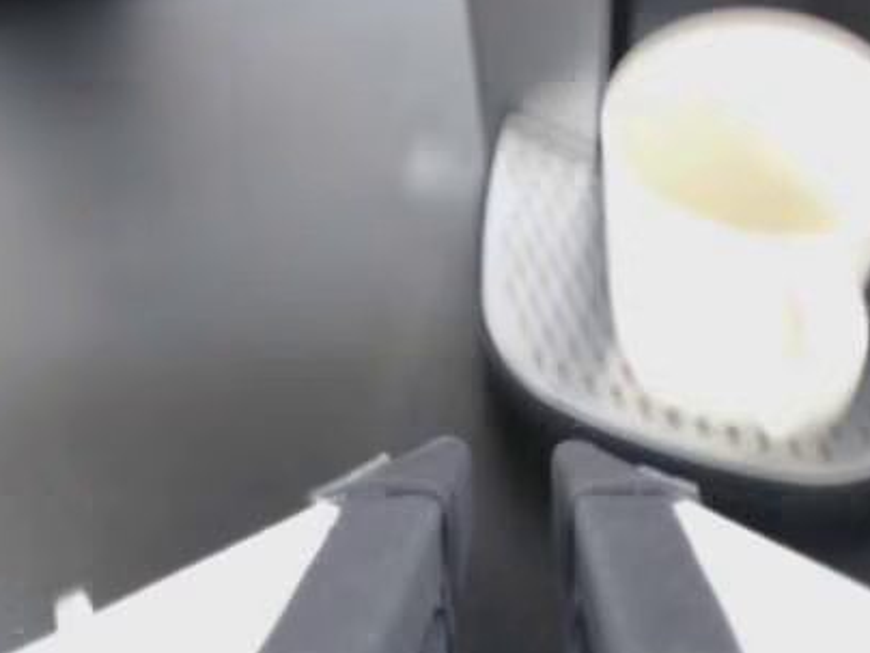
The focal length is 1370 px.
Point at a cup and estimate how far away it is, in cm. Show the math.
Location: (761, 136)
Edges: (687, 408), (792, 13)
Apparent size = sqrt((792 - 687)^2 + (408 - 13)^2) = 409 px
True size: about 11.6 cm
Distance = focal length * true size / apparent size = 1370 * 11.6 / 409 = 38.9 cm
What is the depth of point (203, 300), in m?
0.491
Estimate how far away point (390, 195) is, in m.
0.517
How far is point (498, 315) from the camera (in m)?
0.439
